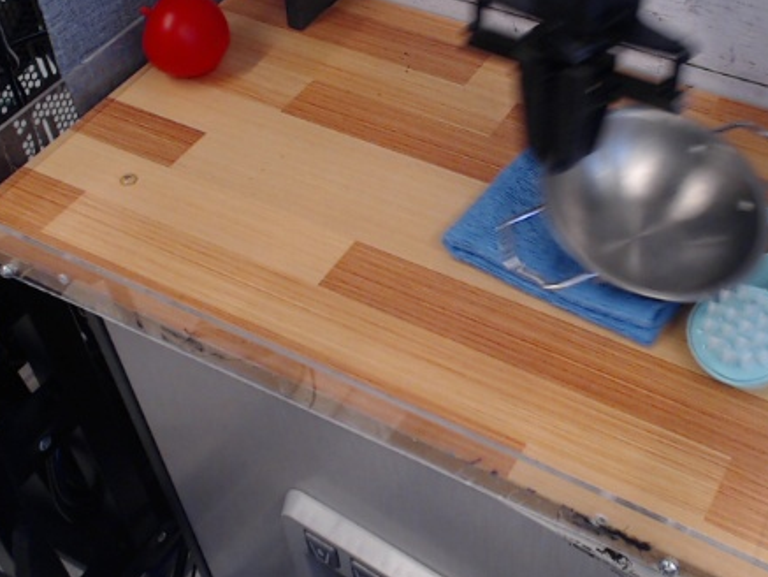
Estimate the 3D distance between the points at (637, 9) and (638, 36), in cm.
2.7
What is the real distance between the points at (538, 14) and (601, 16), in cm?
2.6
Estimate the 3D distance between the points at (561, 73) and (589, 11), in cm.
3.6
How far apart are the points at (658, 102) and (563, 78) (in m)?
0.044
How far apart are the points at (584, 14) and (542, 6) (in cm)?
1.9
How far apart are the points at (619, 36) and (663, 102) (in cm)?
3.1
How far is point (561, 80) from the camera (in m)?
0.444
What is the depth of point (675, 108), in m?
0.420
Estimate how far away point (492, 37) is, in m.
0.455
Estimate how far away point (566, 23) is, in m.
0.422
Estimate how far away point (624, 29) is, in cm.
42.0
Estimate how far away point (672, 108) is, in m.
0.418
